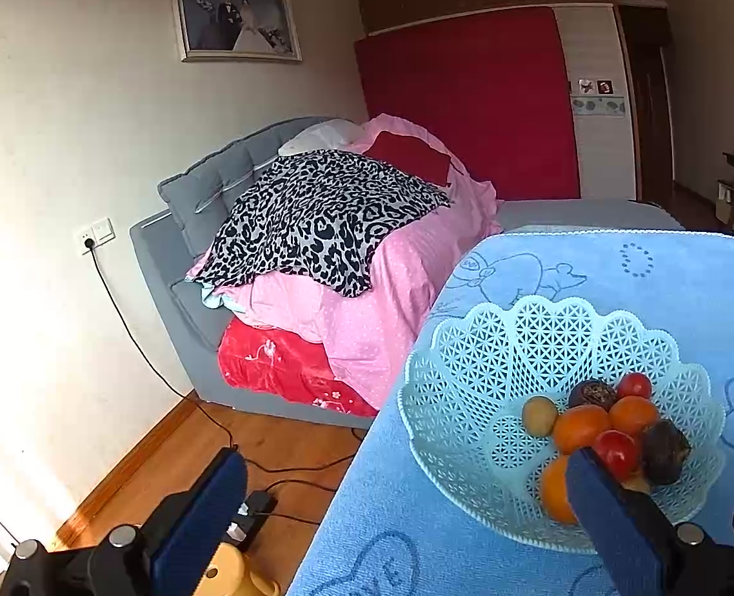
Work out how far the spot at pixel (x=339, y=132) is from the camera's viewpoint. about 219 centimetres
Work out how far the spot at pixel (x=693, y=214) is from the camera's viewpoint. about 282 centimetres
Work out how far the spot at pixel (x=384, y=347) is from the camera's viewpoint. about 114 centimetres
Work out how far the spot at pixel (x=169, y=544) is from the camera's viewpoint. about 6 centimetres
Work out how far the spot at pixel (x=162, y=490) is from the camera's viewpoint. about 125 centimetres
Work out how far the spot at pixel (x=673, y=249) is from the camera's viewpoint. about 42 centimetres
